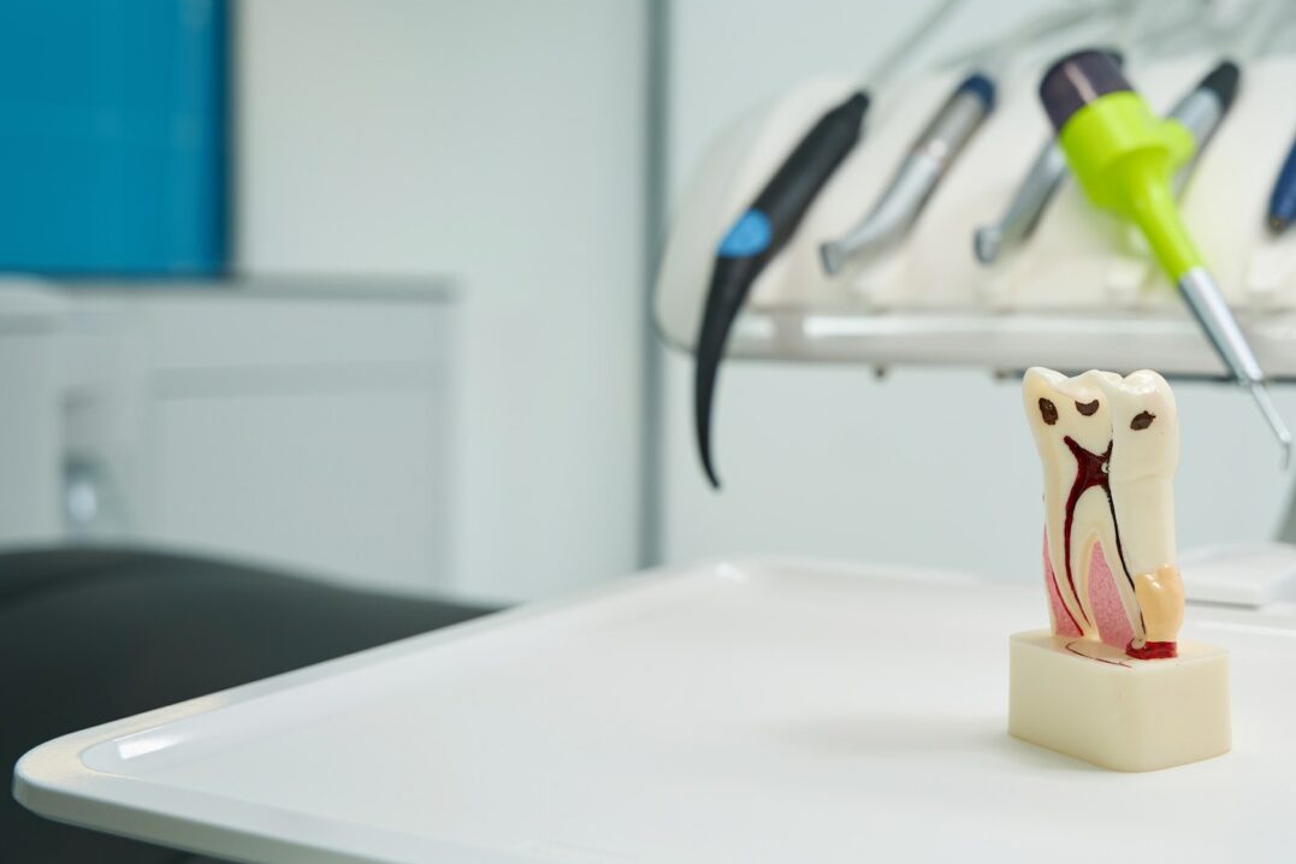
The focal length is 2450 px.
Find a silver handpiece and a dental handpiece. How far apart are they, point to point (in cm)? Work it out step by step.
Silver handpiece: pixel (1054, 167), depth ≈ 99.4 cm
Dental handpiece: pixel (1144, 195), depth ≈ 93.3 cm
Difference in the image plane ≈ 3.5 cm
Depth difference = 99.4 - 93.3 = 6.1 cm
Distance = √(difference in the image plane² + depth difference²) = √(3.5² + 6.1²) = 7.0 cm
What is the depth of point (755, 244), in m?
0.993
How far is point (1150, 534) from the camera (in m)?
0.703
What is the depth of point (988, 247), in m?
0.974
